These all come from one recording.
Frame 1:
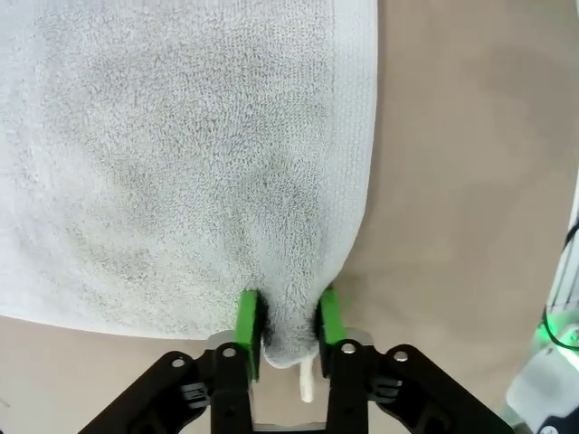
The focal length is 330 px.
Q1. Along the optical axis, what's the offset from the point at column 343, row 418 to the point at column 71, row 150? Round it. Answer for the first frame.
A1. 2 inches

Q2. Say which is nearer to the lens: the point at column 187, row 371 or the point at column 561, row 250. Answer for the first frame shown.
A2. the point at column 187, row 371

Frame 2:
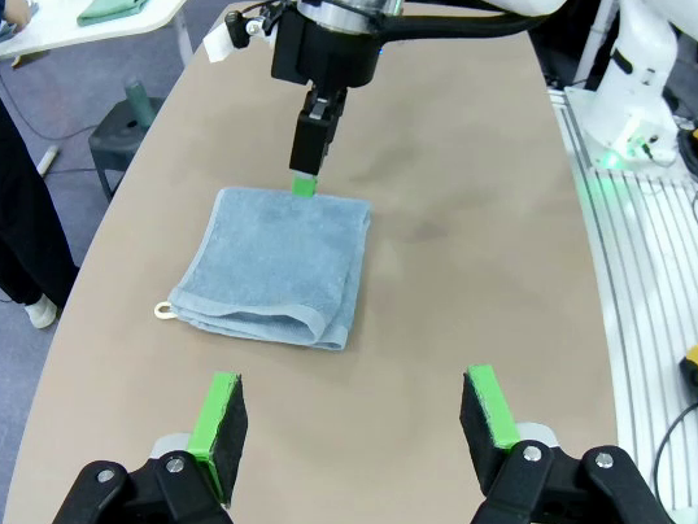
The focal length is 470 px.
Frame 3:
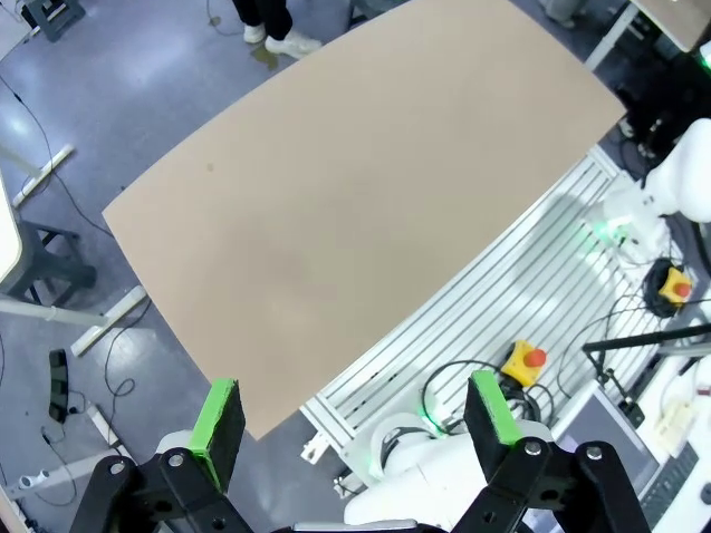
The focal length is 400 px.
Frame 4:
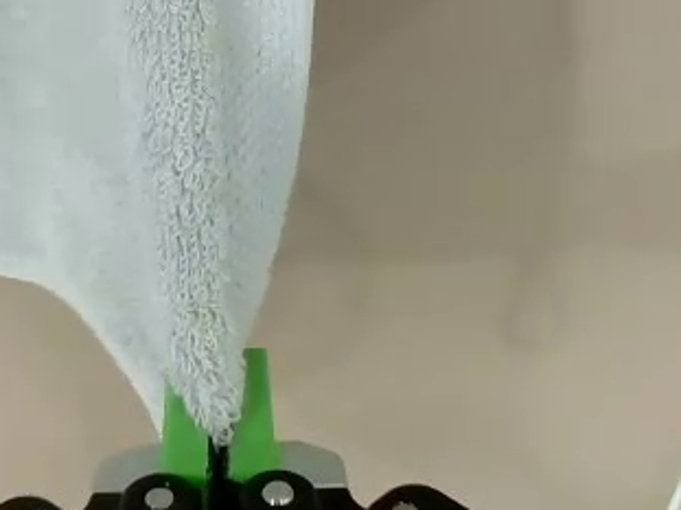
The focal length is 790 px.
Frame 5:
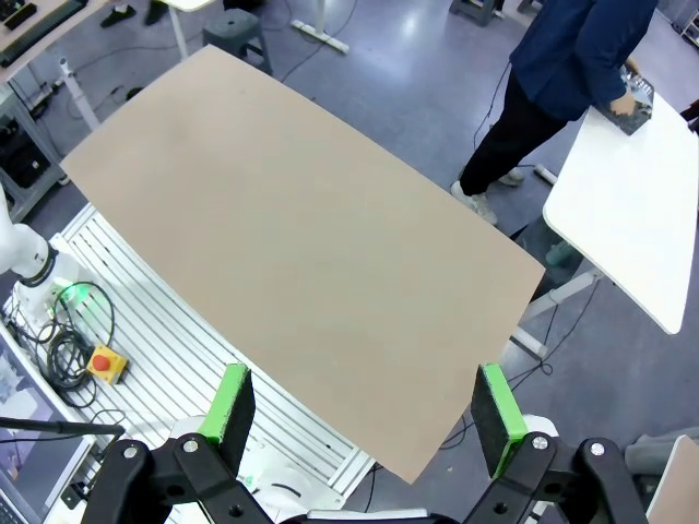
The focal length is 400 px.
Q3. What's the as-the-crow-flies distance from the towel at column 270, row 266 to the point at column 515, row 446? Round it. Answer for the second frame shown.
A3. 16 inches

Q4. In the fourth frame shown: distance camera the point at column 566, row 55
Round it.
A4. 9 inches

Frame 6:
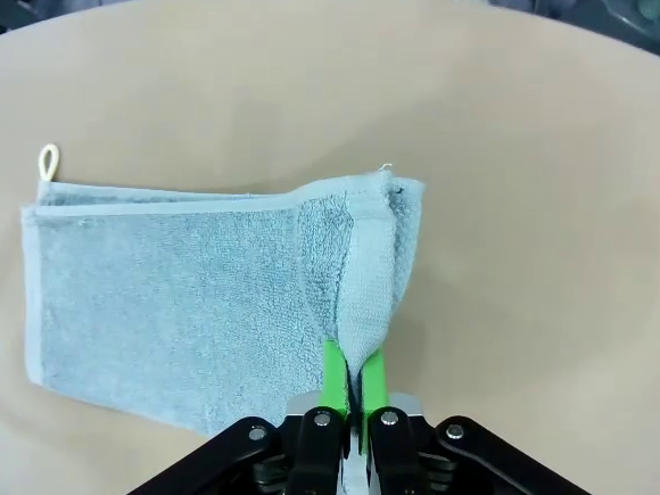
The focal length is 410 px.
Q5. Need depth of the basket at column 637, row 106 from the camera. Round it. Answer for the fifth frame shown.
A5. 42 inches

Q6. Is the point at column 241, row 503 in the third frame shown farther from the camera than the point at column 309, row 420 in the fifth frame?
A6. yes

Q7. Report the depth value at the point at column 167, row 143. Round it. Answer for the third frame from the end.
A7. 5 inches

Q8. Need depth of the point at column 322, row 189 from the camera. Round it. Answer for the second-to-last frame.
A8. 36 inches

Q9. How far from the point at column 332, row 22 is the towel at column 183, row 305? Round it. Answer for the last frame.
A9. 9 inches

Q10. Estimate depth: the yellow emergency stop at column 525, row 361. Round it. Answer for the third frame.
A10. 31 inches

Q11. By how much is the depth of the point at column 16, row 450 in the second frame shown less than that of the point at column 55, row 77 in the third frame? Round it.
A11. 29 inches

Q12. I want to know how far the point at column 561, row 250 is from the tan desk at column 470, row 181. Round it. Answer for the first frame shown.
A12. 3 inches

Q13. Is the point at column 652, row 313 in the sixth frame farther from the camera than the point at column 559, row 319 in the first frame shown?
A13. no

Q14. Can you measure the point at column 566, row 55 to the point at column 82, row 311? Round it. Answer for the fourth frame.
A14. 7 inches

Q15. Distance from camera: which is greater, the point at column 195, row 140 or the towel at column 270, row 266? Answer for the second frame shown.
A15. the point at column 195, row 140

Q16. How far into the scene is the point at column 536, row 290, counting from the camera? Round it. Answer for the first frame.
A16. 6 inches

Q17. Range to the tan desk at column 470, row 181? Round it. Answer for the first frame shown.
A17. 5 inches

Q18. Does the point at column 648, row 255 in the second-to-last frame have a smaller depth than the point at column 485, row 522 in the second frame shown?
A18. no

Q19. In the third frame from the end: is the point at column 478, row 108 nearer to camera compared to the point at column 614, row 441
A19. yes

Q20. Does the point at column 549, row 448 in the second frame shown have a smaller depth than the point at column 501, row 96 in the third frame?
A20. yes

